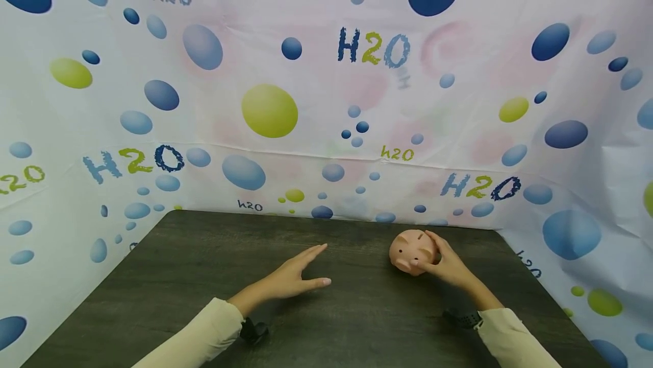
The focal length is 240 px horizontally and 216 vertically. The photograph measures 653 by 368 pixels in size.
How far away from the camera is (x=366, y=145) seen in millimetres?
579

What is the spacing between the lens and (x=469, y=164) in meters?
0.589

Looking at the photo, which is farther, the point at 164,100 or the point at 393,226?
the point at 393,226

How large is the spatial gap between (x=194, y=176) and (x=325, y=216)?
398 millimetres

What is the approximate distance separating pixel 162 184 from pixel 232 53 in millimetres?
440

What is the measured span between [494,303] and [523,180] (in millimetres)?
379

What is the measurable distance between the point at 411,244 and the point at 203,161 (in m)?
0.570

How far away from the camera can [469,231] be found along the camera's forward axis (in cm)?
73.0

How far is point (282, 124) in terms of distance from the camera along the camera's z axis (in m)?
0.542

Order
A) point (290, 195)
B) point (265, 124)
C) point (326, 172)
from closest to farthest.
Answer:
1. point (265, 124)
2. point (326, 172)
3. point (290, 195)

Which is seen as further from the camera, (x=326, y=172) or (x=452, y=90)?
(x=326, y=172)

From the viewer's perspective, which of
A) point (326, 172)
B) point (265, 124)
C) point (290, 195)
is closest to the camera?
point (265, 124)

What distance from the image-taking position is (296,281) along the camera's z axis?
0.432 meters

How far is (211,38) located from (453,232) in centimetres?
80.7

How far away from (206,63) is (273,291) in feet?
1.582

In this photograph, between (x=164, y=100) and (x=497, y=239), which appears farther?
(x=497, y=239)

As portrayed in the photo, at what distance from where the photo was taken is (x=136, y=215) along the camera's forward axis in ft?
2.227

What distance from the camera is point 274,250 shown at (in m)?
0.625

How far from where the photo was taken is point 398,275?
58.0 centimetres

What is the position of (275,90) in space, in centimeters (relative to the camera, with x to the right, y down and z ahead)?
(-10.7, -21.3, 49.7)

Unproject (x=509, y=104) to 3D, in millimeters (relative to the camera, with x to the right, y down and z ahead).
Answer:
(377, -182, 498)

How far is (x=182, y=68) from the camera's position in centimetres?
49.1

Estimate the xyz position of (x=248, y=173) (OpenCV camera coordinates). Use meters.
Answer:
(-0.217, -0.032, 0.655)
